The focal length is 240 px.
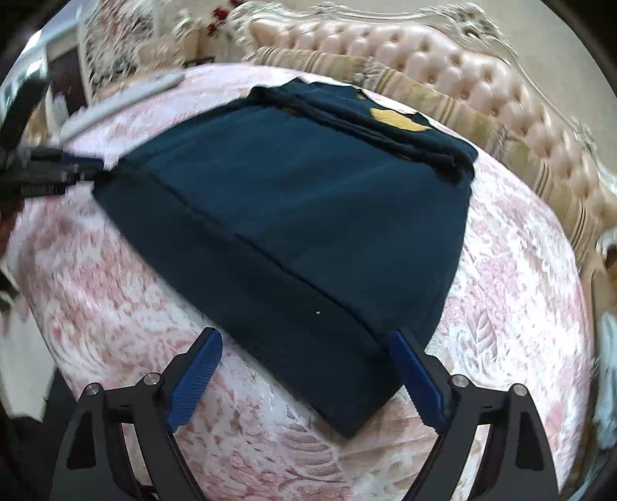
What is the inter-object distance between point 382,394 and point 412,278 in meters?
0.08

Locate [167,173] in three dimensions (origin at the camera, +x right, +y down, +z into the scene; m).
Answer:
(-0.125, -0.085, 0.180)

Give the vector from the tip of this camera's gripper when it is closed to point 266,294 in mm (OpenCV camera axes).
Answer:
(-23, -21, 4)

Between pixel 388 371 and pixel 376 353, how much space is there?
0.041ft

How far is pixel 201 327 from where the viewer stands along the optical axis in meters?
0.12

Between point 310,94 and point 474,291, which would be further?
point 310,94

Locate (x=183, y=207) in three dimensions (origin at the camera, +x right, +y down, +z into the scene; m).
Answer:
(-0.092, -0.045, 0.160)

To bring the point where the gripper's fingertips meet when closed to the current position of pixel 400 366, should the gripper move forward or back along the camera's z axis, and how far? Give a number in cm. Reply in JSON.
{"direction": "back", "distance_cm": 3.1}

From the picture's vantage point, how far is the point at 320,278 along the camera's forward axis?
138mm

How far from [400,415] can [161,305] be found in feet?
0.51

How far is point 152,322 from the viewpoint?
0.12 meters

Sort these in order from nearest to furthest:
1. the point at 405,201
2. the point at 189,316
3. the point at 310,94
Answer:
the point at 189,316 → the point at 405,201 → the point at 310,94

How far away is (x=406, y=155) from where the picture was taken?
0.25 metres

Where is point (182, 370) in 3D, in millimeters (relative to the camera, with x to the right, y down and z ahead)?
(-46, 39, 75)

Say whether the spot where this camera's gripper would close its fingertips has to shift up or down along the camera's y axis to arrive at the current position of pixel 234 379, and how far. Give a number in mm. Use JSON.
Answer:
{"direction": "down", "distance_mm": 22}

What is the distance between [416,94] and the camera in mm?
568

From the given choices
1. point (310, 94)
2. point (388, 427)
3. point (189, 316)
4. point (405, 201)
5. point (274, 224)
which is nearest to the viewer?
point (388, 427)

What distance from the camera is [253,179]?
0.615ft

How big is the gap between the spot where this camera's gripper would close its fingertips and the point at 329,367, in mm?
24

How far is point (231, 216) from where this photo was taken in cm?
15.8

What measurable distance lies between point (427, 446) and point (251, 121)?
1.168 ft

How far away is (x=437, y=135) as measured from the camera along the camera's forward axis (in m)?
0.24

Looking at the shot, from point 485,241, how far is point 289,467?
0.26 meters

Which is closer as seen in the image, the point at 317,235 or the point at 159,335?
the point at 159,335

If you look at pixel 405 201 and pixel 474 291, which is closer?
pixel 474 291

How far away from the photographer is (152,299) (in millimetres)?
129

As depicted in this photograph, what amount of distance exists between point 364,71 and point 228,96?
0.60 m
